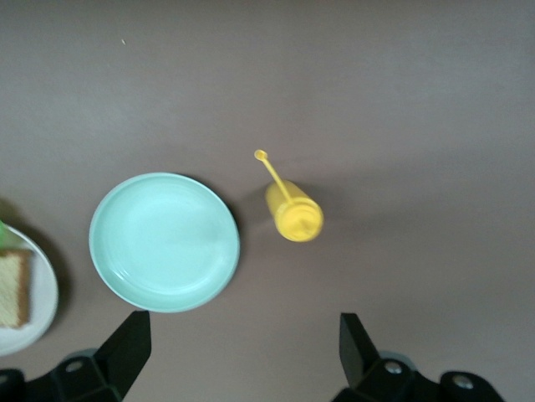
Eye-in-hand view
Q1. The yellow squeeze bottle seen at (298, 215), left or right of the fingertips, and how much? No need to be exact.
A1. 0.04 meters right

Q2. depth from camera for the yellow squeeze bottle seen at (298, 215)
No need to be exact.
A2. 0.32 meters

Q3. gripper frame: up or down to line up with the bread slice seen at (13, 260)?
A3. down

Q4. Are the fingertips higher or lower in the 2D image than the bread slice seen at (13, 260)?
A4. lower

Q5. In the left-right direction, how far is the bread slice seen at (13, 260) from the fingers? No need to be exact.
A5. 0.33 meters left

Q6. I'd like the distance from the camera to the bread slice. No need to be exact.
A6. 0.43 meters

